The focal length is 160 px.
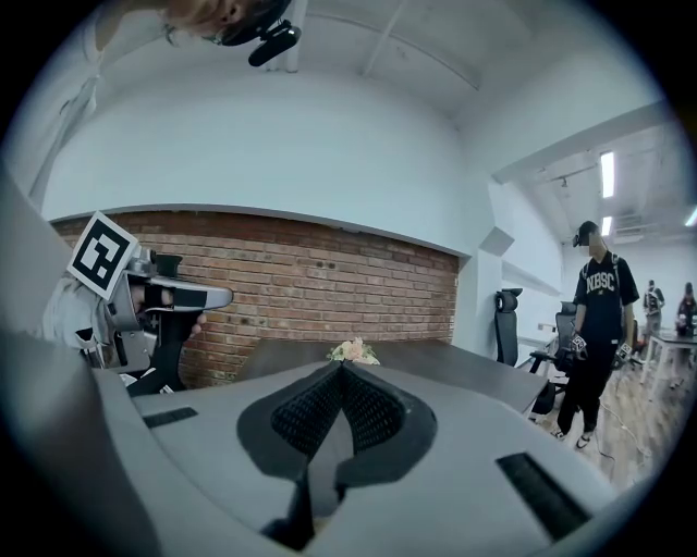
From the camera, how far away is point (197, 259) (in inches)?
28.54

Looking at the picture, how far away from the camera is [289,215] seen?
0.791 meters

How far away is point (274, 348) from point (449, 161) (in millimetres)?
1840

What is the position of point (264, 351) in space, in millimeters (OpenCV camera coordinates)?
(-363, 318, 650)

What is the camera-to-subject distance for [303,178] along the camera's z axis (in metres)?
0.767

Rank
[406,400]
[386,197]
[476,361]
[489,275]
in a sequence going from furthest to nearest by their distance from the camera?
[489,275] → [386,197] → [476,361] → [406,400]

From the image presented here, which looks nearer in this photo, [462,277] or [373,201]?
[373,201]

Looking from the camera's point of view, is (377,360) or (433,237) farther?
(433,237)

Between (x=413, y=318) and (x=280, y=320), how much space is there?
2.803 ft

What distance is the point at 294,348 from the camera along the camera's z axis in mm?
746

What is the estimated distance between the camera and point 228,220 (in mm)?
774

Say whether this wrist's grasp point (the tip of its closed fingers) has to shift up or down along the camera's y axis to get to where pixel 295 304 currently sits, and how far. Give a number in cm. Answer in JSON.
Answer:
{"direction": "down", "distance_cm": 7.8}

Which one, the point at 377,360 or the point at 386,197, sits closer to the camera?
the point at 377,360

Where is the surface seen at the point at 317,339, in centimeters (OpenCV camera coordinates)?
(-16.4, 34.1, 89.7)

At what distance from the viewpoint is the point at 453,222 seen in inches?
41.37

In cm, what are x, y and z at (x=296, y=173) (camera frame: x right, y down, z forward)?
(-26.0, -56.1, 75.7)

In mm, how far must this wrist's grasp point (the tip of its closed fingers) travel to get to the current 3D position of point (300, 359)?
631

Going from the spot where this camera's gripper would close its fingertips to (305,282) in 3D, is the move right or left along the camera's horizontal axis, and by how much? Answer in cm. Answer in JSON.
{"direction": "left", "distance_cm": 21.7}

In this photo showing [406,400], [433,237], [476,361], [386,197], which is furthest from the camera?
[433,237]

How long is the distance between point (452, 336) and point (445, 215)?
3.138 ft

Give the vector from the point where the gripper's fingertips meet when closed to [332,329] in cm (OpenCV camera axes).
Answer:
(-7.1, 23.0, 81.6)

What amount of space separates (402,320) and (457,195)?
42.65 inches

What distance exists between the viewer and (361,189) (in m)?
0.853

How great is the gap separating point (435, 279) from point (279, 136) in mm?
1391

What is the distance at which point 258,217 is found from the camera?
0.822m

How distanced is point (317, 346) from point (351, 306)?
0.298 m

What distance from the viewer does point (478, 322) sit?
1.032 metres
